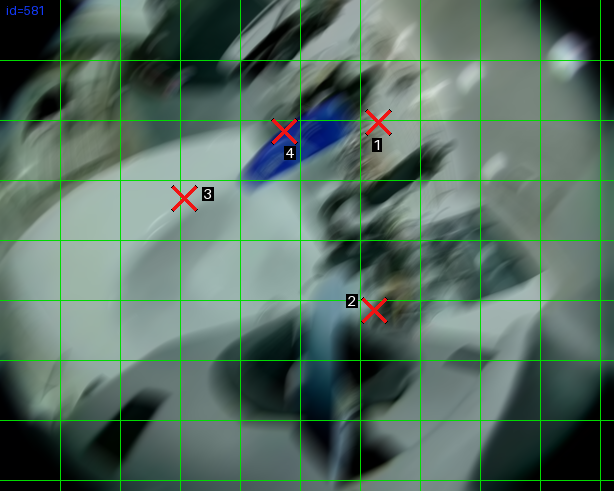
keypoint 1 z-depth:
3.64 metres
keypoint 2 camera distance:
2.67 metres
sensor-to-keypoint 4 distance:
0.17 metres
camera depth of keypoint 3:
0.14 metres
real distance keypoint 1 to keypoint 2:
5.44 metres
